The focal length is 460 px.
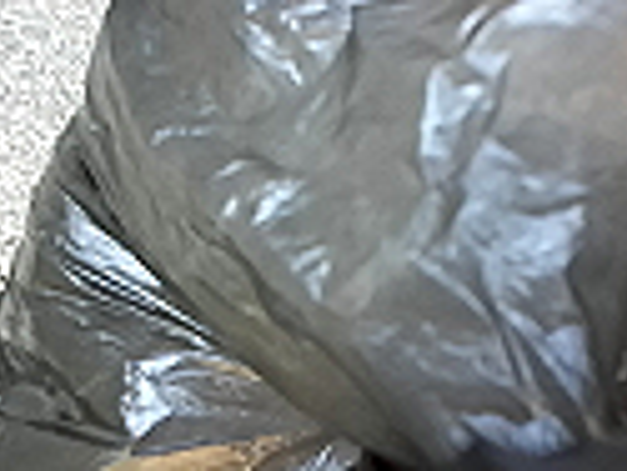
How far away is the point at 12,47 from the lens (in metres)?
0.70

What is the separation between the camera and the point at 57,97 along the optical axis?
0.72 m

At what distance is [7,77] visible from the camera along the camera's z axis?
0.70 m

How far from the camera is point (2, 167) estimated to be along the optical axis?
696 millimetres

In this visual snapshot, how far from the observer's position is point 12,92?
703mm

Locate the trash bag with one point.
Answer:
(413, 238)
